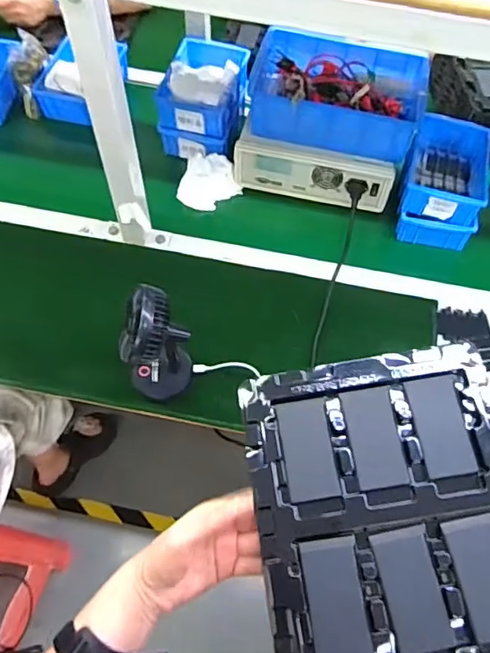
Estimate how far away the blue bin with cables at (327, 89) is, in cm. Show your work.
Edge pixels: (251, 73), (425, 110)
Physical size ≈ 33.1 cm
Size in pixels = √((425 - 251)² + (110 - 73)²) = 178 px
Focal length ≈ 510 px
Depth = focal length × physical size / size in pixels = 510 × 33.1 / 178 = 94.8 cm
